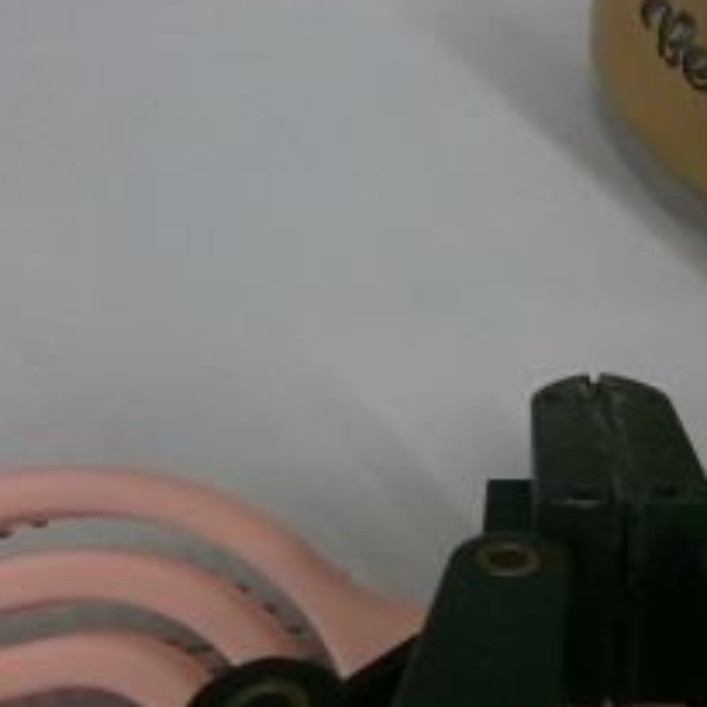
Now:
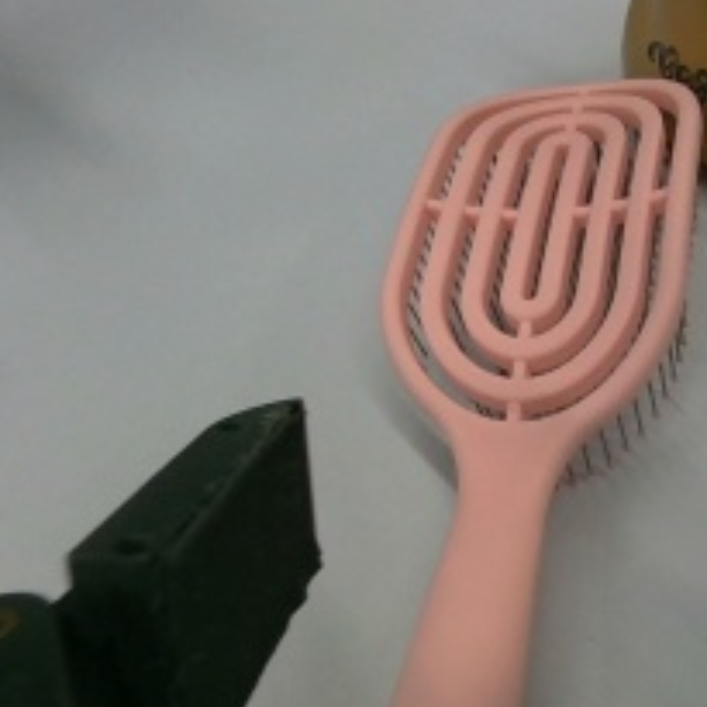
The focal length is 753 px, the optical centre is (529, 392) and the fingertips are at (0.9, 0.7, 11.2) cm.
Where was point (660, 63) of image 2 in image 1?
[660, 35]
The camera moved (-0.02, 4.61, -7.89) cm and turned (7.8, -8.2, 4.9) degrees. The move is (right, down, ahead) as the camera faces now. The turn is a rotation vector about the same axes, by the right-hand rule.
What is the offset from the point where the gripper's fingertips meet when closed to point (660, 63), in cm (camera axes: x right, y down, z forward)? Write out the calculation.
In image 1: (660, 35)
Lens distortion: small
Without the rotation = (660, 35) rotated by (-7.8, 8.2, -4.9) degrees = (738, 131)
Shift in x = 738 - 660 = 78 px
Pixels from centre = 738 - 529 = 209 px
Depth = (focal length * move right - pixels from centre * move ahead) / shift = (753 * (-0.02) - 209 * (-7.89)) / 78 = (-15.06 - (-1649.01)) / 78 = 1633.95 / 78 = 20.9 cm
Right of the camera = (x - centre x) * depth / focal length = (660 - 529) * 20.9 / 753 = 3.6 cm
Down from the camera = (y - centre y) * depth / focal length = (63 - 392) * 20.9 / 753 = -9.1 cm
Offset = (right, down, depth) - fingertips = (3.6, -9.1, 20.9) - (0.9, 0.7, 11.2) = (2.7, -9.8, 9.7) cm
Between the fingers? no
